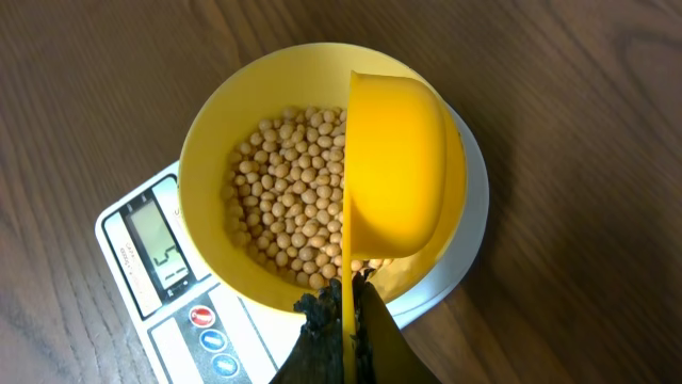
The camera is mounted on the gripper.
depth reading for the beans at column 282, row 197 - 17 cm.
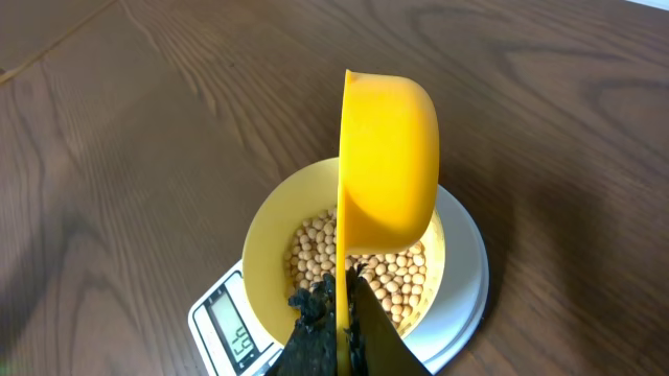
depth reading for the yellow scoop at column 387, row 157 - 10 cm.
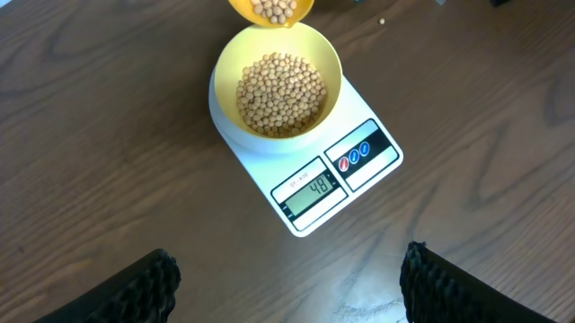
depth reading for the surface at column 393, row 227 - 33 cm.
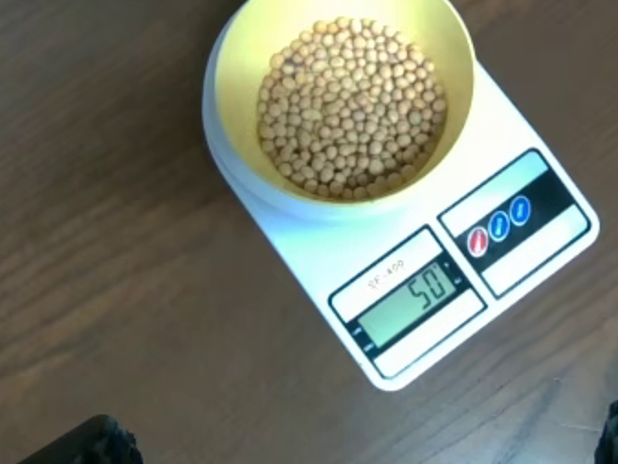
depth reading for the beans at column 349, row 105 - 30 cm.
